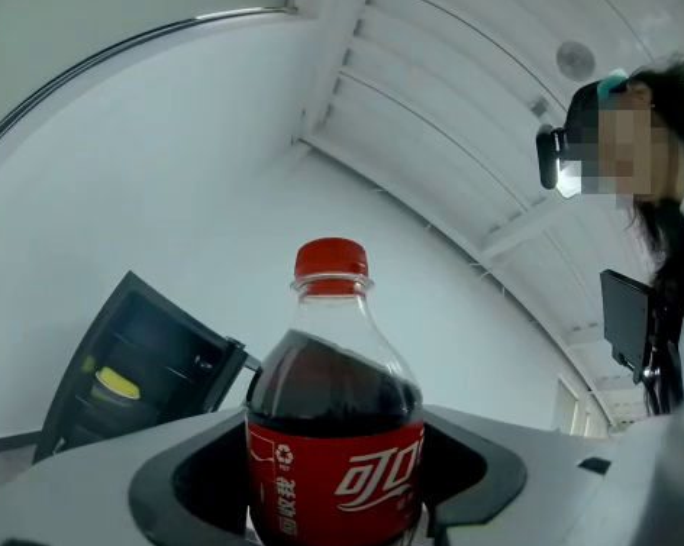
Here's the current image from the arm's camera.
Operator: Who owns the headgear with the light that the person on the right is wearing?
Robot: The photo can't show who owns the headgear.
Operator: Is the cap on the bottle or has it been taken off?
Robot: The cap is on the bottle.
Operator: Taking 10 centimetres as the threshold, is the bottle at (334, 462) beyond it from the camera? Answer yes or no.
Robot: no
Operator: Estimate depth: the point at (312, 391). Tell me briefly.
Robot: Depth: 6.9 centimetres.
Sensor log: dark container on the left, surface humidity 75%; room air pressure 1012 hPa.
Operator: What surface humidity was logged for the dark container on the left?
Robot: 75% humidity
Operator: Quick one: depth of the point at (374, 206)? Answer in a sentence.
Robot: I'd say 190.9 centimetres.
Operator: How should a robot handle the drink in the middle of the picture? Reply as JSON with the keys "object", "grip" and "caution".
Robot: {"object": "plastic soda bottle", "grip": "hold it firmly but gently around the body", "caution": "avoid shaking or squeezing it hard, as fizzy drinks can build up pressure"}
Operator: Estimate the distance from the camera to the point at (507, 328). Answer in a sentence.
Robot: I'd estimate 198.6 centimetres.
